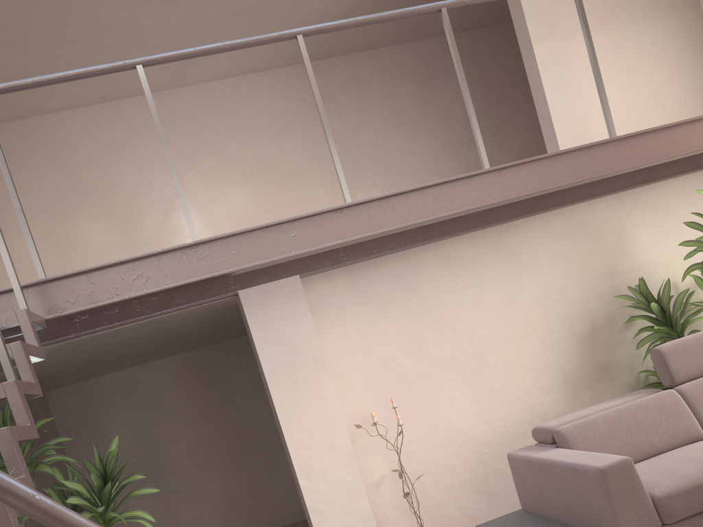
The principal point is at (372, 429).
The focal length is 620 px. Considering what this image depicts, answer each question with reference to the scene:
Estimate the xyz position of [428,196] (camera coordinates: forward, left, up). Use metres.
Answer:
(3.58, -0.32, 1.34)

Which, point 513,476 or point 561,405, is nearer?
point 513,476

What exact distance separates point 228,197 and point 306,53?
2.57 meters

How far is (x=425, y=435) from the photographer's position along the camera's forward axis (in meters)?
4.36

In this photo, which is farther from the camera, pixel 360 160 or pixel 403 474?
pixel 360 160

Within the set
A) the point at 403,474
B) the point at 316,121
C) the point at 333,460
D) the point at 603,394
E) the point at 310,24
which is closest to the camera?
the point at 333,460

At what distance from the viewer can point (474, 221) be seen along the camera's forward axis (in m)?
4.37

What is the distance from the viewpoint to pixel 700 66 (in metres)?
4.85

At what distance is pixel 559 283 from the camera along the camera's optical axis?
4.54 meters

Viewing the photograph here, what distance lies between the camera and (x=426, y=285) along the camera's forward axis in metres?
4.33

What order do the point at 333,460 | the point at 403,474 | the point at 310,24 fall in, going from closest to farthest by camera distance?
the point at 333,460 → the point at 403,474 → the point at 310,24

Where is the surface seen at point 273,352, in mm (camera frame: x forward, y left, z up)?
(3937, 626, 489)

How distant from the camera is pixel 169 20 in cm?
468

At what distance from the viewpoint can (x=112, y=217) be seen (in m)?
5.57

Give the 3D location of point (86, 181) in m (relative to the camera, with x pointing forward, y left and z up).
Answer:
(5.51, 2.54, 2.20)

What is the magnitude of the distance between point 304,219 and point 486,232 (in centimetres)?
155

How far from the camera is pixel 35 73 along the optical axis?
4.82 metres

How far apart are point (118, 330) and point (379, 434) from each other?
1803mm

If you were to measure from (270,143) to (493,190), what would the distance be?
9.95 ft

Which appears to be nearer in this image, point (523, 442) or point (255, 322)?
point (255, 322)

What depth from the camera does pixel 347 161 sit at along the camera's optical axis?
6.00 metres

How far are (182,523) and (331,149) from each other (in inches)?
165

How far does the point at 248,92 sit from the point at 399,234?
2709 mm
